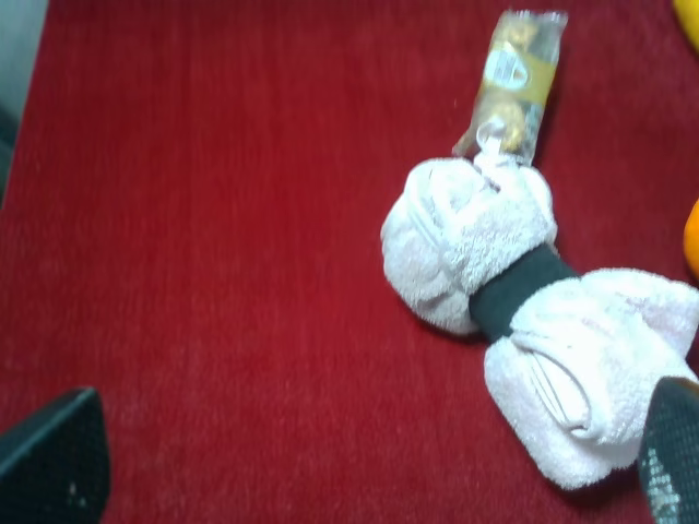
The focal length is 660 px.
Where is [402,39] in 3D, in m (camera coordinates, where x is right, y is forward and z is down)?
(0.035, 0.496, -0.168)

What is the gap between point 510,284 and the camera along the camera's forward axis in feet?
1.090

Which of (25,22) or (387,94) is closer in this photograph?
(387,94)

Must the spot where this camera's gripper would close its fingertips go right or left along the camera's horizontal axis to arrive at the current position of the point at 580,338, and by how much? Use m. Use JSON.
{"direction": "right", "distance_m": 0.098}

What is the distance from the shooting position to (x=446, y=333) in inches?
15.35

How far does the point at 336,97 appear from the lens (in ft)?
1.538

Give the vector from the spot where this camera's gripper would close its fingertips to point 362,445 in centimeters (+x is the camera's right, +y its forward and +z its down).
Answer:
(0.0, 23.7, 6.8)

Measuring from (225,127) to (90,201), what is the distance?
0.332ft

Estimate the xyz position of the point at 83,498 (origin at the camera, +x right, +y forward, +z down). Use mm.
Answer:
(-35, 85, 30)

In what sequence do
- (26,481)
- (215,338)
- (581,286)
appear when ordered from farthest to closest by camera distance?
(215,338), (581,286), (26,481)

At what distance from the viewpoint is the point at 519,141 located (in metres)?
0.422

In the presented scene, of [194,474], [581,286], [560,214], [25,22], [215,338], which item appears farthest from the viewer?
[25,22]

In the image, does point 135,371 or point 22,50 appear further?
point 22,50

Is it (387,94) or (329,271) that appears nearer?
(329,271)

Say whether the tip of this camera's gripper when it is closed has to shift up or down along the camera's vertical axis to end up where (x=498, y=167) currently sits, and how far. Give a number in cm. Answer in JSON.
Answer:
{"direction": "up", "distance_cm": 8.3}

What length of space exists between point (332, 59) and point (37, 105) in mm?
207

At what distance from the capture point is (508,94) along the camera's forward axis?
0.434 m

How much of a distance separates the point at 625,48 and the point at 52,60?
41.7 cm

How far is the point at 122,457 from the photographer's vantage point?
97mm

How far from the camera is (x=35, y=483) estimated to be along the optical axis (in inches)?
3.49

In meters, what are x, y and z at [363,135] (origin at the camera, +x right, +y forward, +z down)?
(0.005, 0.454, -0.089)

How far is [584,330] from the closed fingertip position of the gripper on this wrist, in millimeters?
206

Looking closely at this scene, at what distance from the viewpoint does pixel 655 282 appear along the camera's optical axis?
340 millimetres

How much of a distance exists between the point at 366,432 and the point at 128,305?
0.160 metres

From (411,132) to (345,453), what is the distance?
22.1 cm

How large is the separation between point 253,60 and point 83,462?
427 millimetres

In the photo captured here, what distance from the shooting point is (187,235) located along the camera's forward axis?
41.7 centimetres
